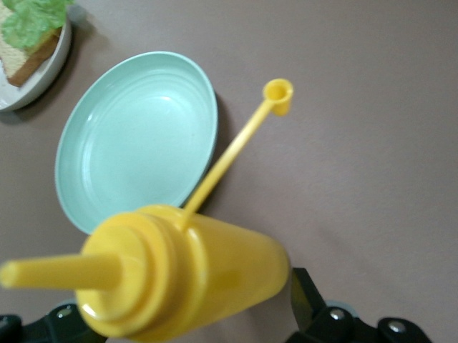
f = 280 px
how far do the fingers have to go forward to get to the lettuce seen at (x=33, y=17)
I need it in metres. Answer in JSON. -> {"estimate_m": 0.253}
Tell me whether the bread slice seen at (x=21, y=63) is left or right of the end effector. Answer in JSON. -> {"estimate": "left"}
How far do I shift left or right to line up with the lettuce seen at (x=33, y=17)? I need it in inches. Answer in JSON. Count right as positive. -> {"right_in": -10.3}
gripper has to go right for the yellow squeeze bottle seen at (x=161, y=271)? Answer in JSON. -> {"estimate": false}
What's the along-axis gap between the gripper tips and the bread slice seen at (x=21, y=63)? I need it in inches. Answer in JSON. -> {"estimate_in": 10.7}
